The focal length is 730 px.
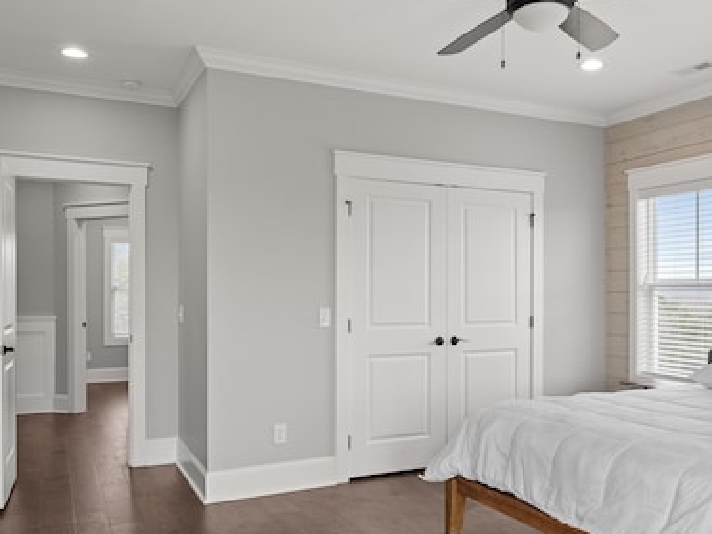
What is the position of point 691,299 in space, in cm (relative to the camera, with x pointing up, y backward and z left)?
(-22, -489, -235)

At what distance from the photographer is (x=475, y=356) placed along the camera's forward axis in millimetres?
5212

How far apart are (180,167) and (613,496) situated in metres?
3.96

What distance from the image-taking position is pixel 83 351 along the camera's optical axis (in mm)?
8134

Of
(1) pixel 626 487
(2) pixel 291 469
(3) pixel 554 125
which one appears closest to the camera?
(1) pixel 626 487

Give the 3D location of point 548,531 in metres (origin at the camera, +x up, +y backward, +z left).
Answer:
(-1.11, -2.94, -0.80)

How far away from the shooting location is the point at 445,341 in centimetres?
509

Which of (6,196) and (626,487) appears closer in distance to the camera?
(626,487)

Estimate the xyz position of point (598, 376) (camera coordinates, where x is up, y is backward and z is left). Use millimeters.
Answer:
(-873, -5654, -1937)

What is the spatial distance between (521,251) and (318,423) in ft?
6.48

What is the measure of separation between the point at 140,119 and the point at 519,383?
332 centimetres

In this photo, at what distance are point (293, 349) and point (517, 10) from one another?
8.50 ft

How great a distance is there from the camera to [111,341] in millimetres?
10952

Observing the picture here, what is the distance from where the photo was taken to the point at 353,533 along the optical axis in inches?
148

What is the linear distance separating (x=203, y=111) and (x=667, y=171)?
3.18 m

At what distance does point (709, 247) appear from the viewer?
4.76m

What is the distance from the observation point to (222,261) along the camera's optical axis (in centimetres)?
453

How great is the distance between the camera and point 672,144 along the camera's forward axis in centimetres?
507

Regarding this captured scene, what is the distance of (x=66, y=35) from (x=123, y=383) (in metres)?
7.08

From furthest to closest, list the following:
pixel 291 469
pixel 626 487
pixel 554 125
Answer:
pixel 554 125
pixel 291 469
pixel 626 487

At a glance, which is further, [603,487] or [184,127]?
[184,127]

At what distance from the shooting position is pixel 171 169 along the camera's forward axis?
18.2 ft

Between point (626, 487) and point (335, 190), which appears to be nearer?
point (626, 487)
